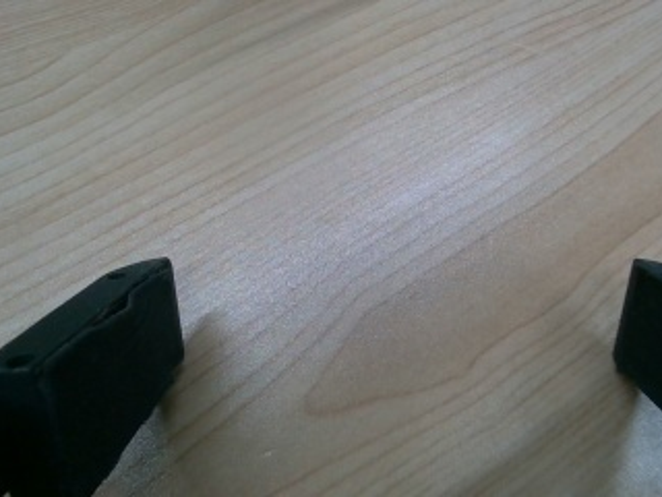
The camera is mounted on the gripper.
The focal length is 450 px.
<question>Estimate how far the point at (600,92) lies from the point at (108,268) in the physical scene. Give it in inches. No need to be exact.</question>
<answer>6 inches</answer>
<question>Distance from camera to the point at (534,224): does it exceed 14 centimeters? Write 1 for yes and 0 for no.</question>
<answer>0</answer>
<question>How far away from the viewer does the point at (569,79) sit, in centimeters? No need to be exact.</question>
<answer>13 centimeters or so.</answer>
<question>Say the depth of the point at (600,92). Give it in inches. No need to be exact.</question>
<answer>Close to 5 inches.</answer>
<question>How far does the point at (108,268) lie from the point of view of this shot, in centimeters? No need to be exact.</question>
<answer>That's 11 centimeters.</answer>
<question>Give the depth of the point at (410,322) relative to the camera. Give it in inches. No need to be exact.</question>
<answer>Estimated at 4 inches.</answer>
